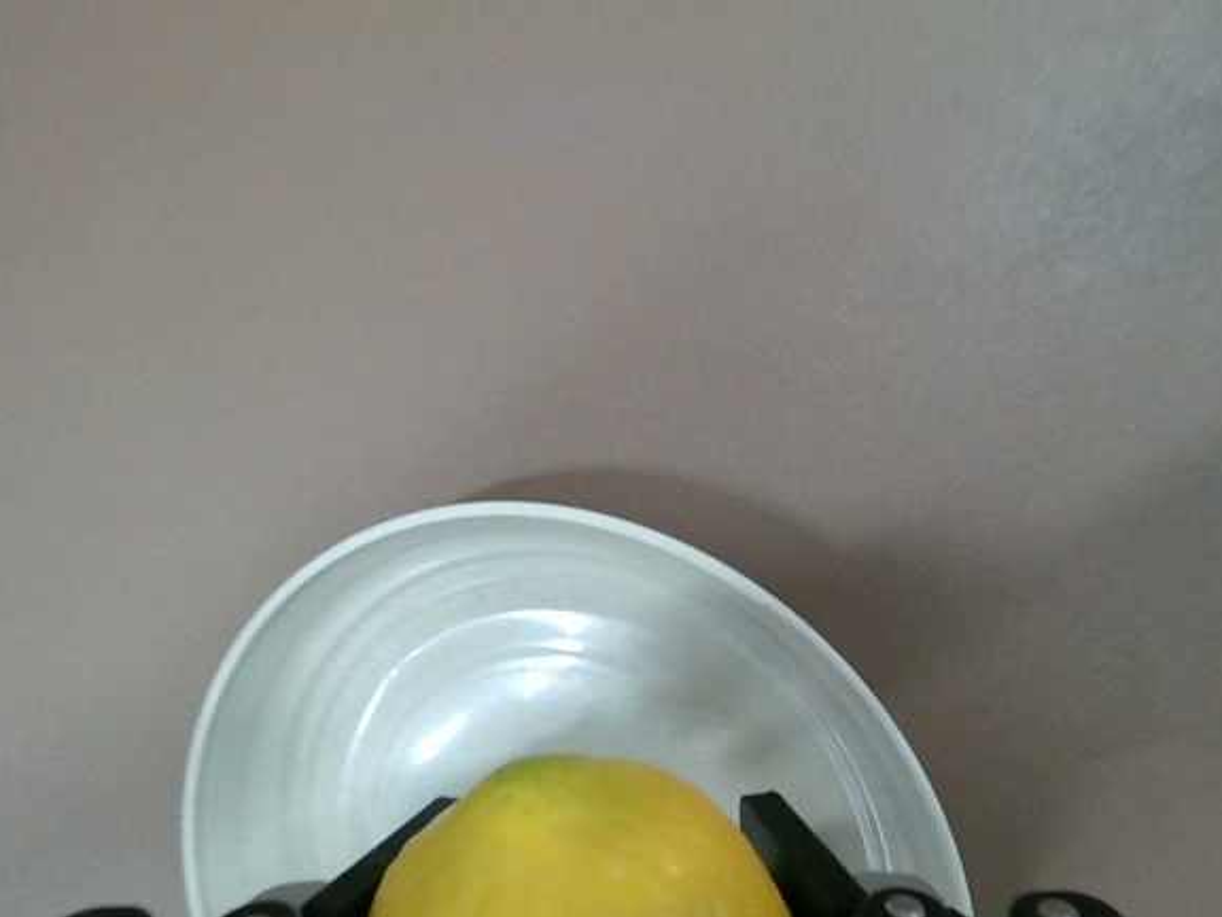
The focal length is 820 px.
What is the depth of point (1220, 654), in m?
0.175
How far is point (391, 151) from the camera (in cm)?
21.2
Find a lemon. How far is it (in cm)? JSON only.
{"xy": [582, 886], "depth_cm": 10.3}
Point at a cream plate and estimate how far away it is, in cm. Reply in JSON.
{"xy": [463, 637], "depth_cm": 20.4}
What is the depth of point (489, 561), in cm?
19.4
